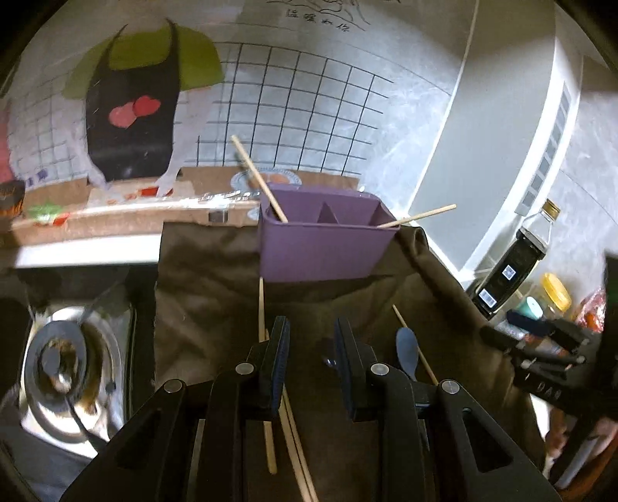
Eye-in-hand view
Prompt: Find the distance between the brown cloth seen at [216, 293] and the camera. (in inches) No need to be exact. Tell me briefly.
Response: The camera sees the brown cloth seen at [216, 293] at a depth of 11 inches.

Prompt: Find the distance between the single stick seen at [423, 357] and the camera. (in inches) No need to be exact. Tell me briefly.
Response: The camera sees the single stick seen at [423, 357] at a depth of 11 inches.

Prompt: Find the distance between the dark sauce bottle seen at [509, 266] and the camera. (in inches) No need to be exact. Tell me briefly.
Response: The camera sees the dark sauce bottle seen at [509, 266] at a depth of 12 inches.

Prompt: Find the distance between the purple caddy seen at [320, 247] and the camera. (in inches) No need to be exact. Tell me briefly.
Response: The camera sees the purple caddy seen at [320, 247] at a depth of 12 inches.

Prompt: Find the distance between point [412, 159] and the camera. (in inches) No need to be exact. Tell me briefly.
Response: The camera sees point [412, 159] at a depth of 16 inches.

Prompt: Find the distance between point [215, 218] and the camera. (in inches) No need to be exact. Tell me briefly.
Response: The camera sees point [215, 218] at a depth of 15 inches.

